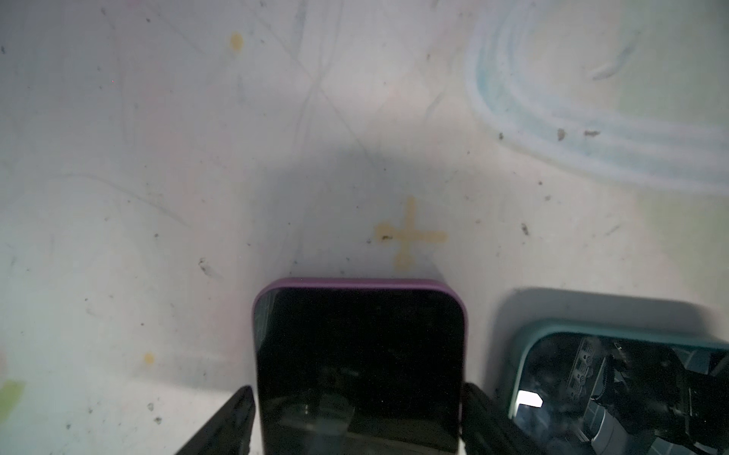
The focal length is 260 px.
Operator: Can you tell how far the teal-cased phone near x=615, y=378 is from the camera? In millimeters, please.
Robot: About 85 mm.
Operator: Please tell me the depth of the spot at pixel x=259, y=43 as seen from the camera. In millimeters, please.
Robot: About 84 mm.
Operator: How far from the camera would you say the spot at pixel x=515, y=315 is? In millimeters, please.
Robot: About 92 mm.
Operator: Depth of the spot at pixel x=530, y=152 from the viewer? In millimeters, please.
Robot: About 83 mm.
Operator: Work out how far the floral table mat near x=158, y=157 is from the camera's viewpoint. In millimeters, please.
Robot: About 92 mm.
